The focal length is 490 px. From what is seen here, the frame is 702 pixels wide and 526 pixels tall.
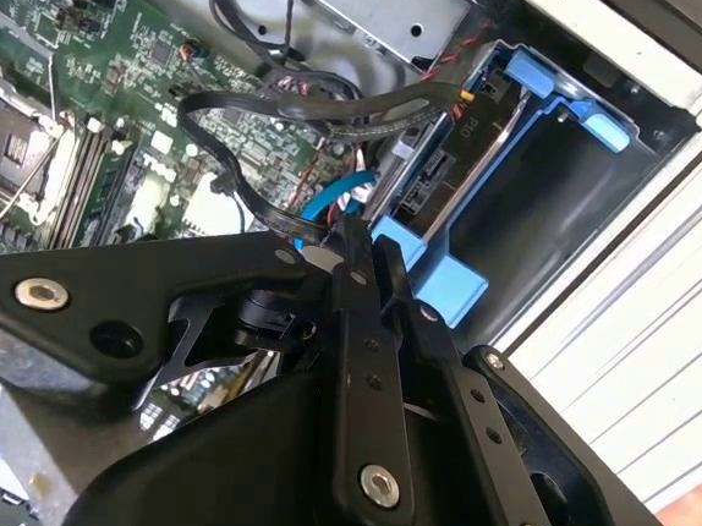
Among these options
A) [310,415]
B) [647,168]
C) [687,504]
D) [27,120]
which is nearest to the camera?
[310,415]

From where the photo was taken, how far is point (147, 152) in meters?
0.343

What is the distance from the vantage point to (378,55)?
0.303 metres

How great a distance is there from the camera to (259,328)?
0.111 metres

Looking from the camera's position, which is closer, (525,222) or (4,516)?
(525,222)

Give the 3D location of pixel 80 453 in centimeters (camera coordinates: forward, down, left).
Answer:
(6.5, 2.6, 3.7)

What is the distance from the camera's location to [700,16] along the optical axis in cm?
13.5

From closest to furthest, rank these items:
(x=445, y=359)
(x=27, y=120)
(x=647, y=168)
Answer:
(x=445, y=359)
(x=647, y=168)
(x=27, y=120)

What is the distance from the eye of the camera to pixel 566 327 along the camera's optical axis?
14.15 inches

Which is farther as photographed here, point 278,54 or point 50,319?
point 278,54

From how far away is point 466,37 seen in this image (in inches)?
8.01

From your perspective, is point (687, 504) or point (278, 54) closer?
point (278, 54)

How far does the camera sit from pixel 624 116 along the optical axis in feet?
0.531

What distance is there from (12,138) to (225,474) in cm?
39.2

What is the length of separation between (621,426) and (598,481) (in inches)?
13.86

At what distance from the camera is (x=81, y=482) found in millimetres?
62

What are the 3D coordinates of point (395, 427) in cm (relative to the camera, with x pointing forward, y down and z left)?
(7.6, 2.6, -0.7)

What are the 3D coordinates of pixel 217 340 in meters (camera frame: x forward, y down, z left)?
(0.108, 0.017, 0.030)

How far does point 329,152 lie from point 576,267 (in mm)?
191

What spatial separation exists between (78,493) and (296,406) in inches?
1.29

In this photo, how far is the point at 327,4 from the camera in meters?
0.215

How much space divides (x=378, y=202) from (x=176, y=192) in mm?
202

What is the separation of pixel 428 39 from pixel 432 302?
115 mm
